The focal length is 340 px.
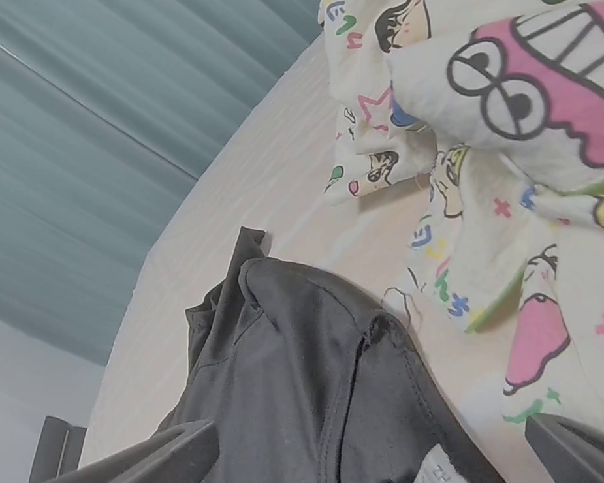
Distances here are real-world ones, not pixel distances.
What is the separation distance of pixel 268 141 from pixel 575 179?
0.606 meters

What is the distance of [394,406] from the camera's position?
0.449 feet

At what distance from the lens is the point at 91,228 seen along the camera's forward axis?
162.4 cm

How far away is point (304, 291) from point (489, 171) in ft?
0.468

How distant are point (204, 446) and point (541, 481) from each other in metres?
0.106

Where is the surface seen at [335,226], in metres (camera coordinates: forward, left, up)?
(0.268, -0.026, 0.012)

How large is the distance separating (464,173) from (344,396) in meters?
0.123

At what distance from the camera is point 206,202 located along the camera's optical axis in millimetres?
838

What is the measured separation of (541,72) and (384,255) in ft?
0.503

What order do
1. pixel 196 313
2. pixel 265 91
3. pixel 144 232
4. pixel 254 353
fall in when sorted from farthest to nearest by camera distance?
1. pixel 144 232
2. pixel 265 91
3. pixel 196 313
4. pixel 254 353

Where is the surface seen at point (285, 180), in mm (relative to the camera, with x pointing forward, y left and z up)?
(423, 21, 76)

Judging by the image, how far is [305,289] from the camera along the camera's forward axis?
0.724 ft

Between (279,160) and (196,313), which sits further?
(279,160)

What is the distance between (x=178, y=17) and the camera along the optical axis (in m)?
1.181

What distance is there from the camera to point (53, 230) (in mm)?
1605

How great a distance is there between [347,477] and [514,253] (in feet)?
0.408

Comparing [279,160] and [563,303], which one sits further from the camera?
[279,160]

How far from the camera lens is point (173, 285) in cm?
65.1

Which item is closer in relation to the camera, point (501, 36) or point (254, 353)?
point (501, 36)

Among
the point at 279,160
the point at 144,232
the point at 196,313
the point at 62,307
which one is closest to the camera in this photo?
the point at 196,313

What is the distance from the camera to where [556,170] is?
0.063m

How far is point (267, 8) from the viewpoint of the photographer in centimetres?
120.7

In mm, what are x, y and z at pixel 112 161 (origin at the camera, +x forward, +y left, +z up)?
(1452, 863, 360)
